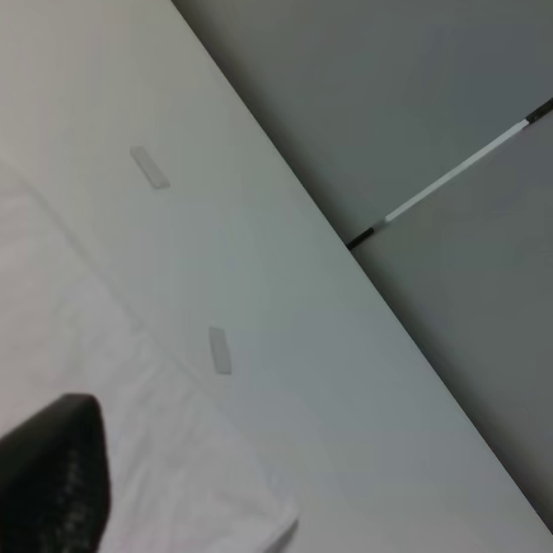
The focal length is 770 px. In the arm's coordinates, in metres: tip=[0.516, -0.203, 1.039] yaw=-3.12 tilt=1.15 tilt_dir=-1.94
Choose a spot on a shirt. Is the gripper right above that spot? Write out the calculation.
Shirt: at (81, 362)
Going straight down, the gripper lands: left of the picture
Error right in the picture ≈ 0.057 m
Error up in the picture ≈ 0.145 m
Picture right, in the arm's axes = (cos(yaw), sin(yaw)) = (cos(-3.12), sin(-3.12)) = (-1.000, -0.022)
Picture up, in the arm's axes = (-sin(yaw), cos(yaw)) = (0.022, -1.000)
Move = error right × picture right + error up × picture up = 0.057 × (-1.000, -0.022) + 0.145 × (0.022, -1.000) = (-0.054, -0.146) m
Goal = tip + move = (0.516, -0.203) + (-0.054, -0.146) = (0.462, -0.349) m
Length of the move = √((-0.054)² + (-0.146)²) = 0.156 m
Lined up (within 0.02 m)? 0.156 ≥ 0.02, so no
